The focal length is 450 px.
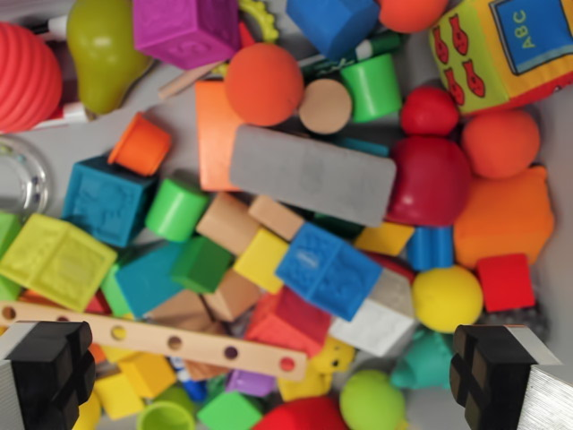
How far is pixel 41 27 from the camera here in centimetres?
36.6

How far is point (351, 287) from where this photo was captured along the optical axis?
364 millimetres

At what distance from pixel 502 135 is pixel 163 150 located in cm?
27.3

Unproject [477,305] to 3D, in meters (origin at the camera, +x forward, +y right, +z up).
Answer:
(0.399, 0.162, -0.078)

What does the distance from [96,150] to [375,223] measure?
25.4 centimetres

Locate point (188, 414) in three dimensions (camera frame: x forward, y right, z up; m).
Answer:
(0.432, -0.098, -0.188)

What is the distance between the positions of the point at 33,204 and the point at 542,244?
0.444 metres

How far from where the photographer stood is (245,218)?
0.391m

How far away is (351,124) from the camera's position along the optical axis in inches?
15.96

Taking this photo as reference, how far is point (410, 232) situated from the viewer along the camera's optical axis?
394mm

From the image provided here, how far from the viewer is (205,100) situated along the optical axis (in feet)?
1.237

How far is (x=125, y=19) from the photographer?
32.9 cm

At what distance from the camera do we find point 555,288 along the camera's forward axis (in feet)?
1.331

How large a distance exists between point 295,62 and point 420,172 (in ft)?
0.420

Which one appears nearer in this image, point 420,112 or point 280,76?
point 280,76

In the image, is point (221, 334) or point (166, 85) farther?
point (221, 334)

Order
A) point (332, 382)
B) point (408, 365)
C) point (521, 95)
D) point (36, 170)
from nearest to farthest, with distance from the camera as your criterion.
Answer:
1. point (521, 95)
2. point (36, 170)
3. point (408, 365)
4. point (332, 382)

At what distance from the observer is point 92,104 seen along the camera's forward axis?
1.212 feet

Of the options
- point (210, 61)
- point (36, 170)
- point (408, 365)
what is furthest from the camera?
point (408, 365)

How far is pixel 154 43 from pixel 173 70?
0.224 feet

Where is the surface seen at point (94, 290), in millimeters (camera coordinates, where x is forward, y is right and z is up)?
(378, -164, -62)

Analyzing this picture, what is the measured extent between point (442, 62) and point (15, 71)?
0.320 m

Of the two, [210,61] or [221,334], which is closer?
[210,61]
